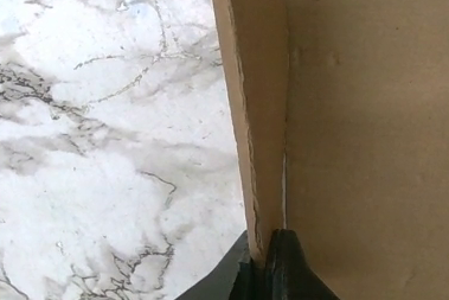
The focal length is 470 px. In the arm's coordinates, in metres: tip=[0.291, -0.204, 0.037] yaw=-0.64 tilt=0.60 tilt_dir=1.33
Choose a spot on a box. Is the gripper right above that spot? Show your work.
Box: at (444, 57)
Going straight down, the gripper lands at: (284, 216)
Gap right in the picture ~ 0.050 m
Gap up in the picture ~ 0.056 m
Picture right, in the arm's axes = (cos(yaw), sin(yaw)) = (cos(-0.64), sin(-0.64)) = (0.802, -0.597)
Picture up, in the arm's axes = (-sin(yaw), cos(yaw)) = (0.597, 0.802)
Move = gap right * picture right + gap up * picture up = 0.050 * (0.802, -0.597) + 0.056 * (0.597, 0.802) = (0.074, 0.015) m
Goal = tip + move = (0.291, -0.204) + (0.074, 0.015) = (0.365, -0.189) m
Length of the move = sqrt(0.074**2 + 0.015**2) = 0.076 m
Lined up (within 0.02 m)? 0.076 >= 0.02, so no
